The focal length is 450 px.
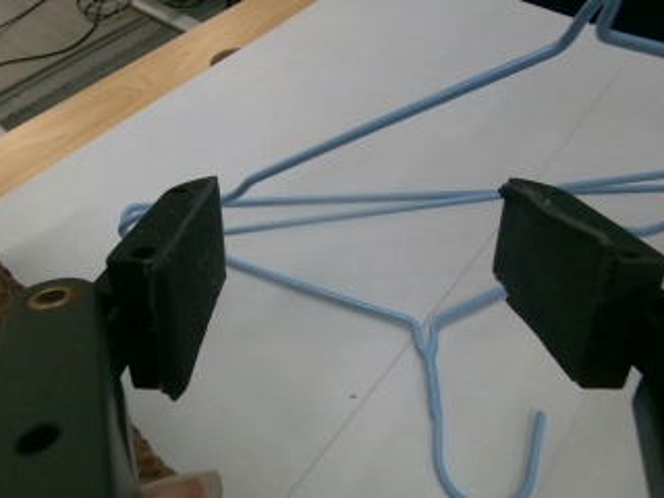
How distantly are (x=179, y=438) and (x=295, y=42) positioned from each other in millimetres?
369

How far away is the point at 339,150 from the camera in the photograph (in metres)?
0.35

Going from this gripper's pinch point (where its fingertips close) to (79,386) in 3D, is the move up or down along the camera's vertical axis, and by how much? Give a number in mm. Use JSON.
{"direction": "down", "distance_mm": 22}

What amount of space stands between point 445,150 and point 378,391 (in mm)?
197

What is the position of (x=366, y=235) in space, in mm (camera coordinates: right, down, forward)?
(23, -9, 305)

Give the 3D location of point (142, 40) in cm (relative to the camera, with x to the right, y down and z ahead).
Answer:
(-70.5, -77.5, 166.2)

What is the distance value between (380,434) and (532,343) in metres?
0.10

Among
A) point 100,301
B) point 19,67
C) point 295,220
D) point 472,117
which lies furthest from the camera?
point 19,67

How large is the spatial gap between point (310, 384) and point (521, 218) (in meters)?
0.17

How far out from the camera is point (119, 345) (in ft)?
0.26

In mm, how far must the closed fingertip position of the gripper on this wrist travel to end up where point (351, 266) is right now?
184

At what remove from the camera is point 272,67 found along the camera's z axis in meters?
0.42

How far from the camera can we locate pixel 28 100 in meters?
1.46

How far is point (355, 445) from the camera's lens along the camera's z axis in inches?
9.02

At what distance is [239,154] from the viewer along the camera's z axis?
352 mm

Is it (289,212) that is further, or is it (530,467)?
(289,212)

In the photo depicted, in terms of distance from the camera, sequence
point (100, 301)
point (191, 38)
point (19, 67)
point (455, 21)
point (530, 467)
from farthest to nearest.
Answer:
point (19, 67), point (191, 38), point (455, 21), point (530, 467), point (100, 301)

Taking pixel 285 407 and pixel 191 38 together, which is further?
pixel 191 38

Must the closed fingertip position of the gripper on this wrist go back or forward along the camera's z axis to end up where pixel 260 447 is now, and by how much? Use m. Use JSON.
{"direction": "forward", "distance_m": 0.122}

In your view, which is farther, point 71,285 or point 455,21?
point 455,21

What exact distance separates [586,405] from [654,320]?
19.6 cm

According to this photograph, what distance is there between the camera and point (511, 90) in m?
0.39

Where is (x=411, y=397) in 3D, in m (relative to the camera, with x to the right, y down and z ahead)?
(0.043, 0.080, 0.243)

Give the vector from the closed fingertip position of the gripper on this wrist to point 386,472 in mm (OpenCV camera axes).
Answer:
(23, 115, 114)

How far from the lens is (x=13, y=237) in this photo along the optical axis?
310 mm

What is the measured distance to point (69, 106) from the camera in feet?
1.39

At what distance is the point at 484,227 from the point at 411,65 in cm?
19.1
